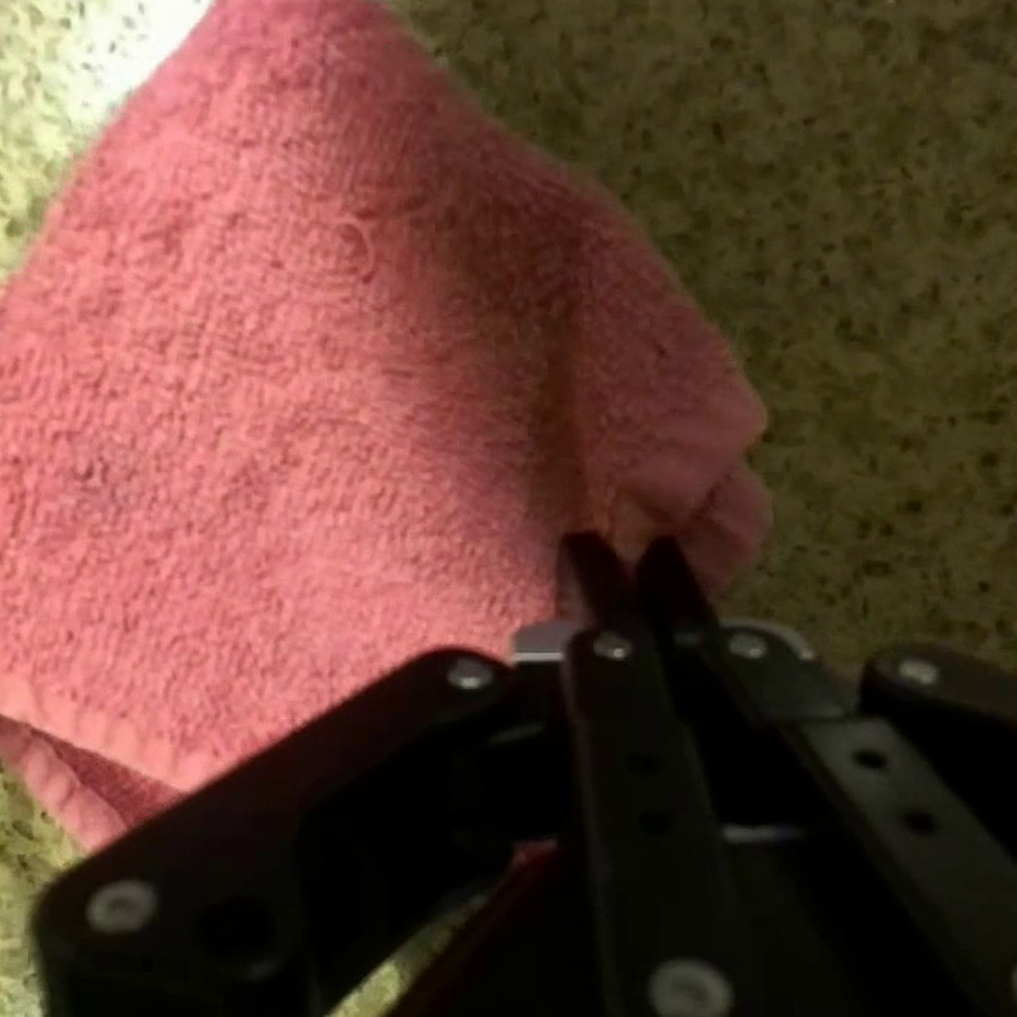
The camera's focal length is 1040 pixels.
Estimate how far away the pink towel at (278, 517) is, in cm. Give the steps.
True size ~ 16.0 cm
Edges: (40, 799), (571, 172)
Size in pixels = sqrt((571 - 40)**2 + (799 - 172)**2) = 822 px
Distance from the camera = focal length * true size / size in pixels = 1040 * 16.0 / 822 = 20.2 cm
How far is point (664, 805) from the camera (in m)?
0.092
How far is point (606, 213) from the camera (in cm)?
19.4
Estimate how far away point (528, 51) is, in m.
0.206
